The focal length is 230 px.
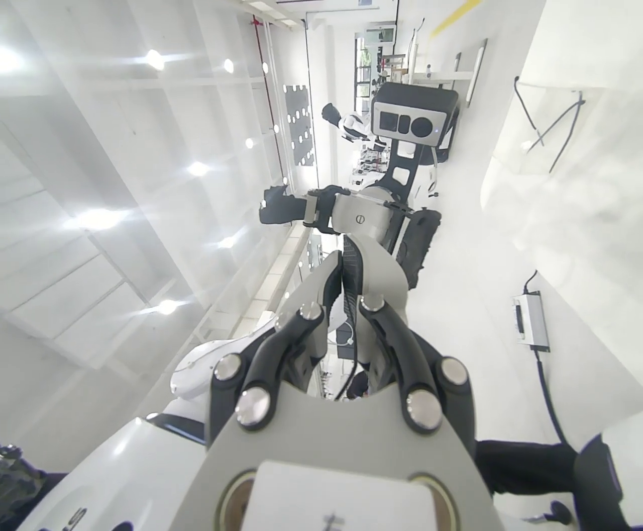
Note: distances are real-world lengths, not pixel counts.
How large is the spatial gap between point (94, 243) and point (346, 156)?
5.91m

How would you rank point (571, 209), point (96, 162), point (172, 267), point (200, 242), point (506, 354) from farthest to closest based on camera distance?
point (200, 242) > point (172, 267) > point (96, 162) > point (506, 354) > point (571, 209)

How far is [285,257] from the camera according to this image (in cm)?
715.1

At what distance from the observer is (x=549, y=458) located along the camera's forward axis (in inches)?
26.91

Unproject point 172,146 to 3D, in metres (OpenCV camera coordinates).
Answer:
(-3.197, -1.927, 4.236)

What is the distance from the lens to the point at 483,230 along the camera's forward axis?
1735mm

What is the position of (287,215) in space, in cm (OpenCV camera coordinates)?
(-4.8, -2.9, 20.1)

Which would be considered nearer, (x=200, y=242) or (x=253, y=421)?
(x=253, y=421)

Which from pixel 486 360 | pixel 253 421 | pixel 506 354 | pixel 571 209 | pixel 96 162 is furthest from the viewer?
pixel 96 162

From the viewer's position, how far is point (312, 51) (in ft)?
19.82

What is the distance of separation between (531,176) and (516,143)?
76 millimetres

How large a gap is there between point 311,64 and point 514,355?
7.72m

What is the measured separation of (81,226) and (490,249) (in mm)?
5073

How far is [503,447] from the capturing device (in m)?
0.76

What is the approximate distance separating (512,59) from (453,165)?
3.256 feet

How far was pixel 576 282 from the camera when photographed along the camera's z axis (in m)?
0.23

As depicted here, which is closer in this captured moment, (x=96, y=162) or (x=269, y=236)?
(x=96, y=162)

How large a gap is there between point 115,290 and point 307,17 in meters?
7.50

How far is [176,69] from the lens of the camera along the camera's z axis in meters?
4.22

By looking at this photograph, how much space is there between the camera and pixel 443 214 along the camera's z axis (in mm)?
2646

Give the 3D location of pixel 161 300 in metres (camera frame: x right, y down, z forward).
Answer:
(-3.394, 0.984, 4.230)

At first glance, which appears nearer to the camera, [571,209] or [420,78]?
[571,209]

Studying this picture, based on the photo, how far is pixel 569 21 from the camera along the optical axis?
264mm
